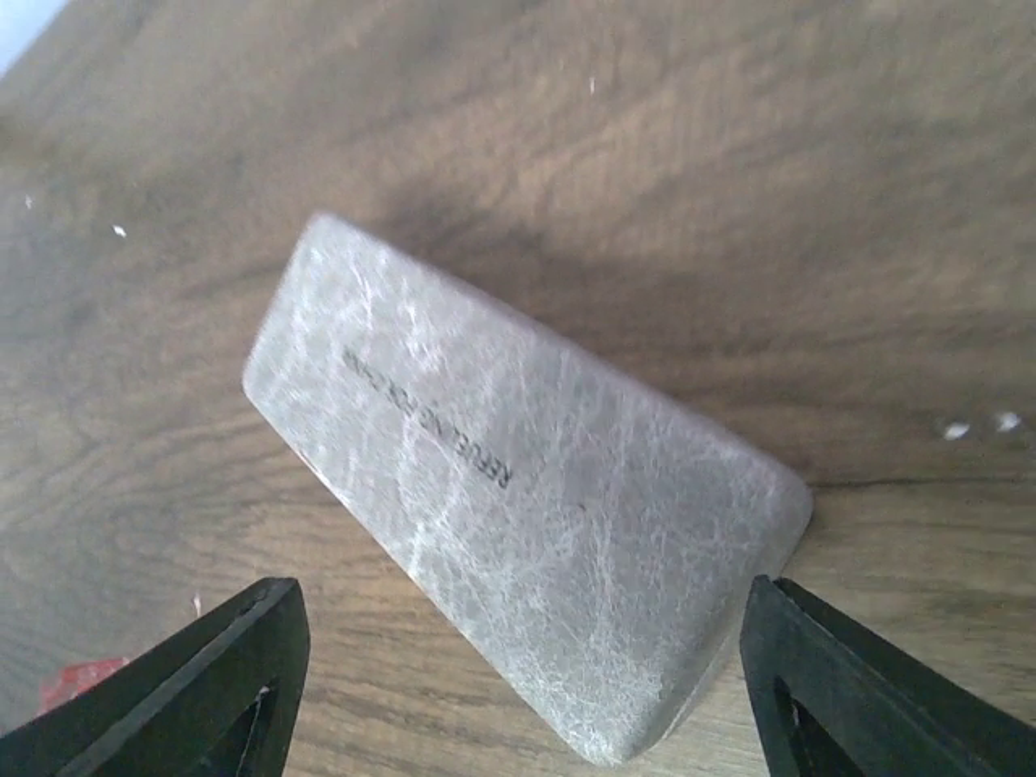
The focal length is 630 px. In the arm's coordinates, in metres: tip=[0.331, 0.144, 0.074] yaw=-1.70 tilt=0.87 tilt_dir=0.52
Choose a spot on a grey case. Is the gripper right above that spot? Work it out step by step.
Grey case: at (588, 525)
Spot straight below the gripper: (612, 600)
Error right in the image ≈ -0.005 m
Error up in the image ≈ 0.013 m
Image right, in the arm's axes = (cos(yaw), sin(yaw)) = (cos(-1.70), sin(-1.70)) = (-0.129, -0.992)
Image up, in the arm's axes = (-sin(yaw), cos(yaw)) = (0.992, -0.129)
Move = error right × image right + error up × image up = -0.005 × (-0.129, -0.992) + 0.013 × (0.992, -0.129) = (0.014, 0.003) m
Target = tip + move = (0.331, 0.144) + (0.014, 0.003) = (0.345, 0.147) m
Length of the move = √(0.014² + 0.003²) = 0.014 m
Lined up (within 0.02 m)? 0.014 < 0.02, so yes
